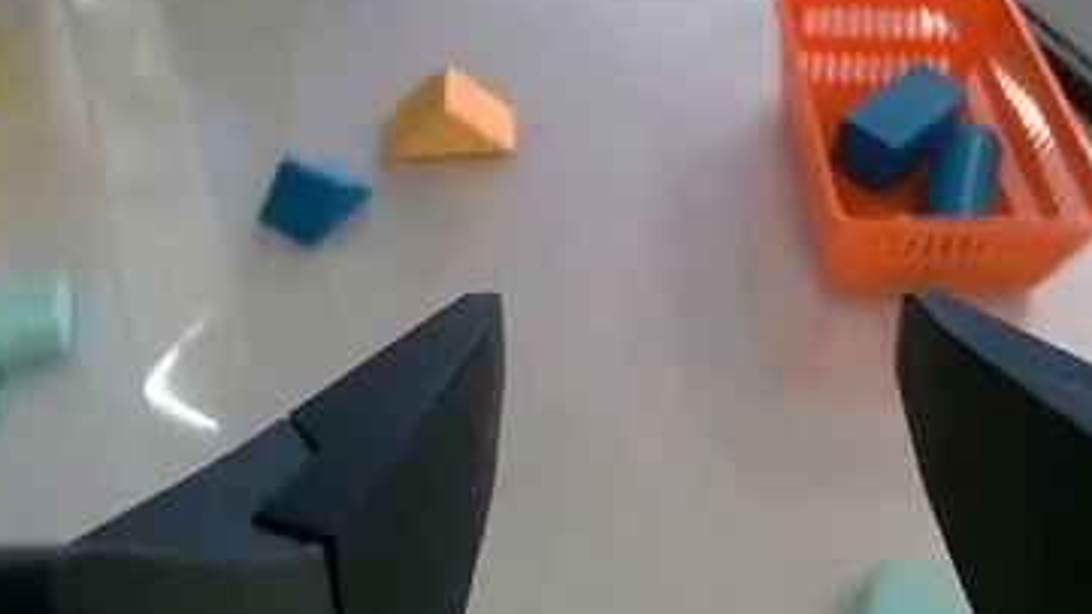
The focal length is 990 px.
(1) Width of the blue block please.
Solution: 1.4 inches
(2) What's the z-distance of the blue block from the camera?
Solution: 15.7 inches
